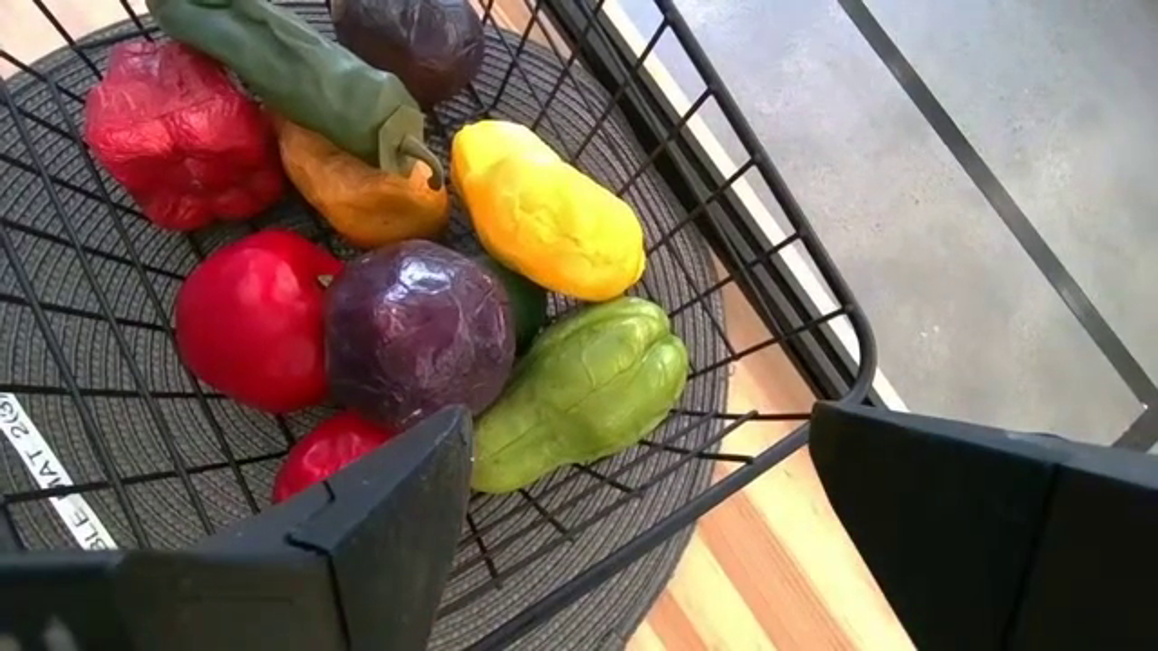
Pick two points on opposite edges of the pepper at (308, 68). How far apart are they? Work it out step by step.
True span ≈ 3.2 cm
Endpoints: (281, 112), (327, 39)
Span in pixels = √((327 − 281)² + (112 − 39)²) = 86 px
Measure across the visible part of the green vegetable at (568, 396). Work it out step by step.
True span ≈ 5.2 cm
Endpoints: (539, 338), (598, 456)
Span in pixels = √((598 − 539)² + (456 − 338)²) = 132 px
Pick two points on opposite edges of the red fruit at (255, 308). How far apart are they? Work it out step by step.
True span ≈ 6.4 cm
Endpoints: (245, 403), (264, 232)
Span in pixels = √((264 − 245)² + (403 − 232)²) = 172 px
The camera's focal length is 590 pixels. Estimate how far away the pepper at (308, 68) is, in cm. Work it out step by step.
Distance from the camera = focal length × true span / span in pixels = 590 × 3.2 / 86 = 22.0 cm
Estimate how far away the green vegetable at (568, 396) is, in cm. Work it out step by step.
Distance from the camera = focal length × true span / span in pixels = 590 × 5.2 / 132 = 23.2 cm
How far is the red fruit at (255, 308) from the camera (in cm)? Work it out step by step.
Distance from the camera = focal length × true span / span in pixels = 590 × 6.4 / 172 = 22.0 cm
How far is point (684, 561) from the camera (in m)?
0.28
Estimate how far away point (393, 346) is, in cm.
18.1
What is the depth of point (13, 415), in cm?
23.2
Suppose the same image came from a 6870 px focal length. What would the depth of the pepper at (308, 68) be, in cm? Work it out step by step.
Distance from the camera = focal length × true span / span in pixels = 6870 × 3.2 / 86 = 255.6 cm
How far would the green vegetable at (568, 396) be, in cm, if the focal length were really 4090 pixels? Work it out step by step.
Distance from the camera = focal length × true span / span in pixels = 4090 × 5.2 / 132 = 161.1 cm
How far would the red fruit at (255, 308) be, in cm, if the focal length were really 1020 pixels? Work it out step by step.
Distance from the camera = focal length × true span / span in pixels = 1020 × 6.4 / 172 = 38.0 cm
